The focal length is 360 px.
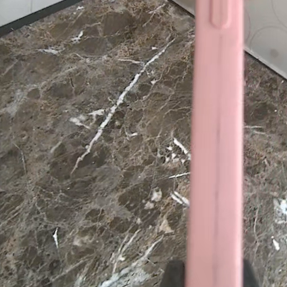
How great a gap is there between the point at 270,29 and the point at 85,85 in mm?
352

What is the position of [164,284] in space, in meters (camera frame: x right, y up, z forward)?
(0.006, -0.029, 0.089)

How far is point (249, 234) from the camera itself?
0.418 metres

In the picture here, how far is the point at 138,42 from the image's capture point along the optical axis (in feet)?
1.860

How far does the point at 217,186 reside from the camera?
0.069 meters

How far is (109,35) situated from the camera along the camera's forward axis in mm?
568

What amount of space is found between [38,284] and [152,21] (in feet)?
1.331

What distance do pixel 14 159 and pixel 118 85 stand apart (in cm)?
15.9

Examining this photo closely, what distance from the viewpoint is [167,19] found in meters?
0.610

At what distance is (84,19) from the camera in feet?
1.907

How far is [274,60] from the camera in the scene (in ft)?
2.116

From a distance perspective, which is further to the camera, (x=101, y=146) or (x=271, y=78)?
(x=271, y=78)

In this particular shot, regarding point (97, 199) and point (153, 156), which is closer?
point (97, 199)

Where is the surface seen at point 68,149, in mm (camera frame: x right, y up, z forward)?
(-83, -2, 450)

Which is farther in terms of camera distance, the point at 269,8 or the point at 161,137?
the point at 269,8

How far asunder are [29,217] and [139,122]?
0.538ft

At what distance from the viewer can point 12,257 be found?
0.382 meters
